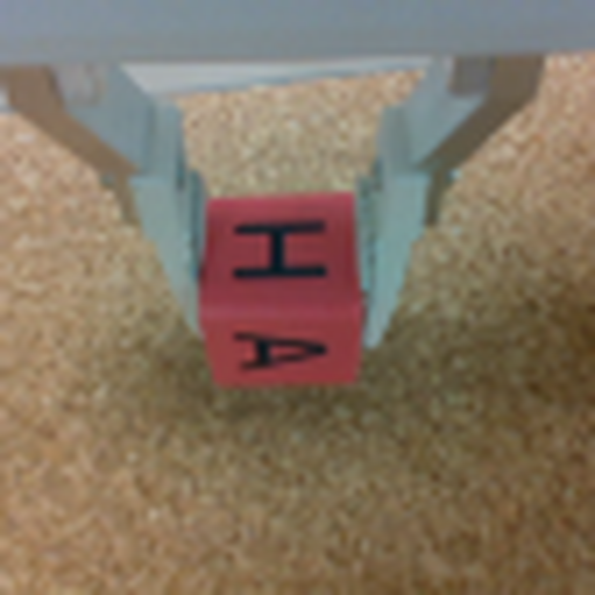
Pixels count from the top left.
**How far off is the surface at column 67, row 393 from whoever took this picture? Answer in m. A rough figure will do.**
Roughly 0.21 m.

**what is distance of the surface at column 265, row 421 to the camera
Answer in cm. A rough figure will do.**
It's 20 cm away.

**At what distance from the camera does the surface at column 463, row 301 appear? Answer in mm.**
Close to 221 mm.

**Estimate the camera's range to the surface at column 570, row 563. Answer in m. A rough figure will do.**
About 0.17 m from the camera.

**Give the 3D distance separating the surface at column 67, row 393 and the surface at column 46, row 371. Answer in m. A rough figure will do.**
About 0.01 m.

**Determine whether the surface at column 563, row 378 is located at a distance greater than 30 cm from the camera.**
Nope.

